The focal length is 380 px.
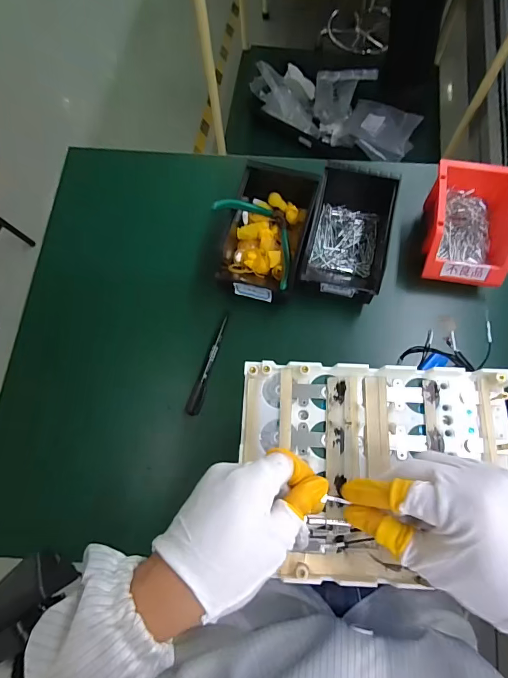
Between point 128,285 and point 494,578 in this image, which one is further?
point 128,285

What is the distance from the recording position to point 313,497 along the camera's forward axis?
0.261 m

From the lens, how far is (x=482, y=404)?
1.061 feet

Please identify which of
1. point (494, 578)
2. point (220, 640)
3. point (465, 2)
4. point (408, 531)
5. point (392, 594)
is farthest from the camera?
point (465, 2)

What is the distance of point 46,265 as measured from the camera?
552 mm

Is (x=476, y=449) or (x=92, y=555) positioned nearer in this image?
(x=92, y=555)

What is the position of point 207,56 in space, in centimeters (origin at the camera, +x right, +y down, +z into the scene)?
(-13.3, -82.2, 115.9)

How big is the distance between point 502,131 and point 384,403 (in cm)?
138.7

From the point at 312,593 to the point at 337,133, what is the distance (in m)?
1.590

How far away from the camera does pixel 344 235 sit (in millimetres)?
567

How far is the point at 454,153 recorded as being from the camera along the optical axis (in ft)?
4.465

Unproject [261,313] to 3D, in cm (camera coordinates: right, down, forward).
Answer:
(1.2, -3.5, 54.0)

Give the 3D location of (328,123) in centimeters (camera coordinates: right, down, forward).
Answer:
(30.0, -84.4, 152.2)

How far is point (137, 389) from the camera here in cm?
59.6

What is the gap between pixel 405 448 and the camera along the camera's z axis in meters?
0.311

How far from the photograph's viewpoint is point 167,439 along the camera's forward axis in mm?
600

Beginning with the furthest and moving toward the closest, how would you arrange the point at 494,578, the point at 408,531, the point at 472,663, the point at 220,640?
the point at 220,640, the point at 472,663, the point at 408,531, the point at 494,578

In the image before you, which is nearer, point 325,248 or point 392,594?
point 392,594

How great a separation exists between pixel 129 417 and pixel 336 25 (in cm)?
223.5

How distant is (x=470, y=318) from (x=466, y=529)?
41.8 centimetres

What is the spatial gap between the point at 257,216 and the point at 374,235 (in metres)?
0.177

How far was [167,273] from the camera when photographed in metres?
0.637

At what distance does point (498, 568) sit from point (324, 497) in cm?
11.4
